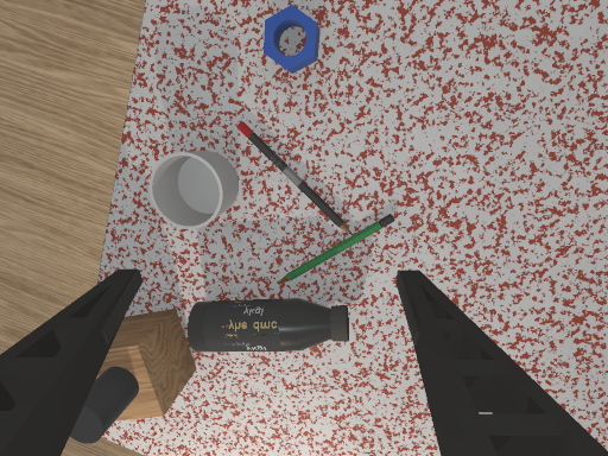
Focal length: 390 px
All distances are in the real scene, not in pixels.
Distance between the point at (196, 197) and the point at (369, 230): 6.1 inches
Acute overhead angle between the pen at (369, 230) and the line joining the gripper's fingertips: 34°
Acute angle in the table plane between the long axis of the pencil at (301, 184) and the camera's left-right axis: 44°
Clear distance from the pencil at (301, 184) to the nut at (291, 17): 2.1 inches
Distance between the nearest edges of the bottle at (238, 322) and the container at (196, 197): 2.9 inches
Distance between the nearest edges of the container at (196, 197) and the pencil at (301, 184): 1.1 inches
